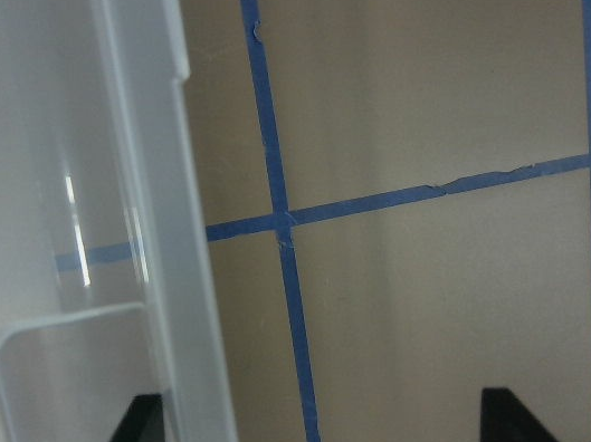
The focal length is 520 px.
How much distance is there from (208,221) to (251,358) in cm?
9.6

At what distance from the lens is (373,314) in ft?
1.173

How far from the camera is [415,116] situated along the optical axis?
13.38 inches

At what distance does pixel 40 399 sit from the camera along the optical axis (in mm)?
307

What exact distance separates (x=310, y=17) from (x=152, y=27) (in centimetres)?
9.2

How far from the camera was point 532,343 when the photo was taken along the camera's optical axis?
0.399 meters

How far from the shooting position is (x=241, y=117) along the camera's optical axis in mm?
310

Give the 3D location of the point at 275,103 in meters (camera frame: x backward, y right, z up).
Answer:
(-0.314, -0.012, 0.071)

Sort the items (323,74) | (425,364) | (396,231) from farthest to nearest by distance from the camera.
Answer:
(425,364) → (396,231) → (323,74)

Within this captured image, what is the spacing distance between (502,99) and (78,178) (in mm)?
276

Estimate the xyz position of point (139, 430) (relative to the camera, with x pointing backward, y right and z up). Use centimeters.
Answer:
(-12.4, -3.7, -5.0)

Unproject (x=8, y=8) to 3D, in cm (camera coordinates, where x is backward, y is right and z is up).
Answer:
(-26.7, -15.1, 11.2)

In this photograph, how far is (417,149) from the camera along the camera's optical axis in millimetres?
345

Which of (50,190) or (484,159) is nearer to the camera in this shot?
(50,190)

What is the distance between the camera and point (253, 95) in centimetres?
30.9

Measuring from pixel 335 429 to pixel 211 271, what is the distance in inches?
5.76

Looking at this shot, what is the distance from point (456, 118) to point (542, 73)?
7.2 centimetres

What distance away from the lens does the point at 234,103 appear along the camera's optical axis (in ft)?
1.007

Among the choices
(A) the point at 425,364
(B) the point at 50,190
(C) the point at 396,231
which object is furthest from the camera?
(A) the point at 425,364

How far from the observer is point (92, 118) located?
287 millimetres

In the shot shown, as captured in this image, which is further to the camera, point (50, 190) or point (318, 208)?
point (318, 208)

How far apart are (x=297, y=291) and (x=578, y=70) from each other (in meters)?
0.249

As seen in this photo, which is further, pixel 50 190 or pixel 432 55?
pixel 432 55
